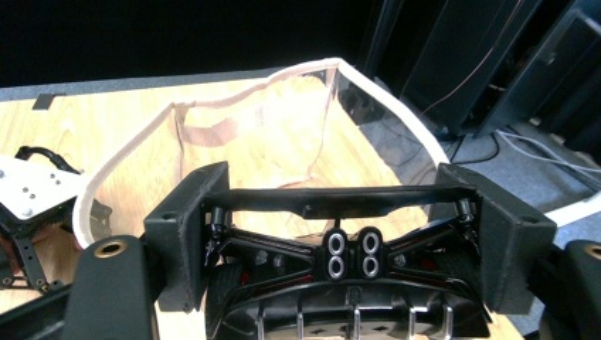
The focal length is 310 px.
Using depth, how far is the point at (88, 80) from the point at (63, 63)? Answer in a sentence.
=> They're about 9.5 cm apart.
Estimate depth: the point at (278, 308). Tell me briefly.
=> About 7.3 cm.
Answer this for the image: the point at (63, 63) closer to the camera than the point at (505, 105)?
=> Yes
